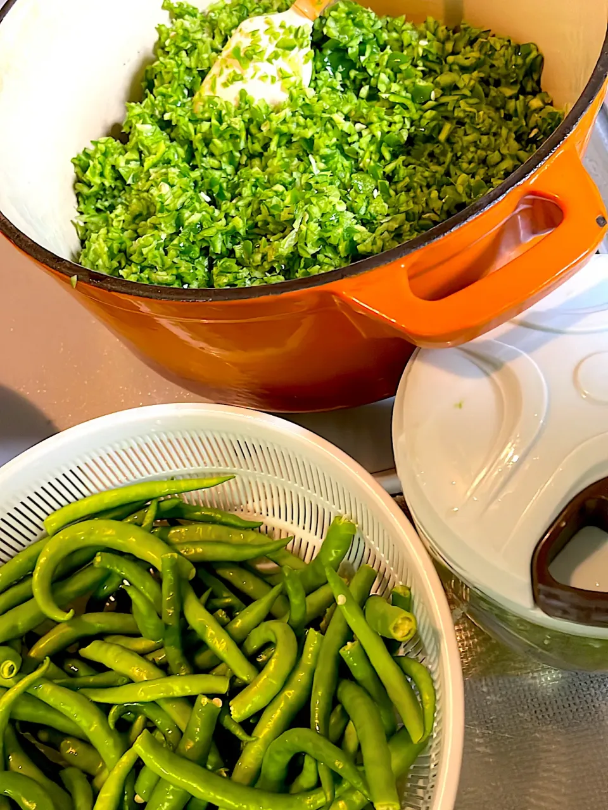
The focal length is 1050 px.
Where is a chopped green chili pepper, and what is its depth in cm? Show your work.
Location: (126, 498)
Edge pixels: (45, 519), (233, 476)
Span in the image = √((233 - 45)² + (519 - 476)²) = 193 px
Physical span ≈ 9.0 cm
Distance from the camera = focal length · physical span / span in the image = 1050 · 9.0 / 193 = 49.0 cm
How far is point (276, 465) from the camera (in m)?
0.499
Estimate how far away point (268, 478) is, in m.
0.506
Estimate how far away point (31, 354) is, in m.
0.618
